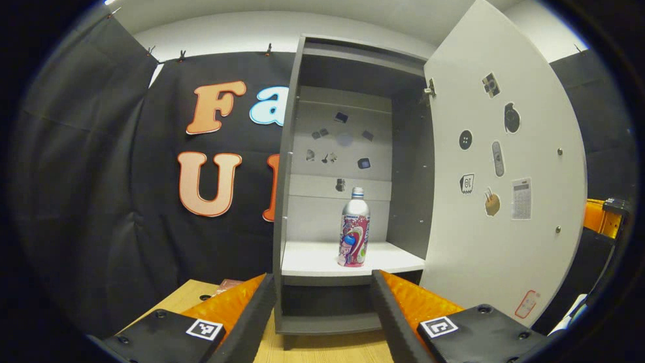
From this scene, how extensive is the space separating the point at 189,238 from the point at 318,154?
2.332 feet

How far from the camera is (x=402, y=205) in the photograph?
595mm

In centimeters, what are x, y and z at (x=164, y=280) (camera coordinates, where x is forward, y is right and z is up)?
(73.0, -81.8, -58.6)

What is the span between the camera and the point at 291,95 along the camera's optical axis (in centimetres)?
39.5

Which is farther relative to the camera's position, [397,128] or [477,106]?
[397,128]

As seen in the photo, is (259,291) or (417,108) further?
(417,108)

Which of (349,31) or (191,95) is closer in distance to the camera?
(191,95)

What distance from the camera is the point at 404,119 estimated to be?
0.624m

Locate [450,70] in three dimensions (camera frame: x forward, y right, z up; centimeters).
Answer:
(35.1, 29.8, 29.0)

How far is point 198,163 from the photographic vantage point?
80.1 cm

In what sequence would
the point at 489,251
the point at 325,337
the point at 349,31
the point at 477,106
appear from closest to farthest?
1. the point at 489,251
2. the point at 477,106
3. the point at 325,337
4. the point at 349,31

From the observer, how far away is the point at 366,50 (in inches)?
17.95

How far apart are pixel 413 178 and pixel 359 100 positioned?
0.397 metres

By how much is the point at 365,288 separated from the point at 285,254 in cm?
35.8

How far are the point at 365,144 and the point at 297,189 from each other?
0.964ft

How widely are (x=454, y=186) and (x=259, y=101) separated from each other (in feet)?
2.798

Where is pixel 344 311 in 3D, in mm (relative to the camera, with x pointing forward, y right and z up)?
(479, 63, -414)

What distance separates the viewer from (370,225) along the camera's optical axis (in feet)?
2.223

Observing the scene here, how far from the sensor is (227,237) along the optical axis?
79.2cm

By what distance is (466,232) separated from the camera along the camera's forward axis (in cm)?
30.6

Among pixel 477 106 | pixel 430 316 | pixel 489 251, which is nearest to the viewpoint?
pixel 430 316

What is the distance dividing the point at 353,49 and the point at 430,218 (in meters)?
0.529

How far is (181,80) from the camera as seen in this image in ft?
2.681
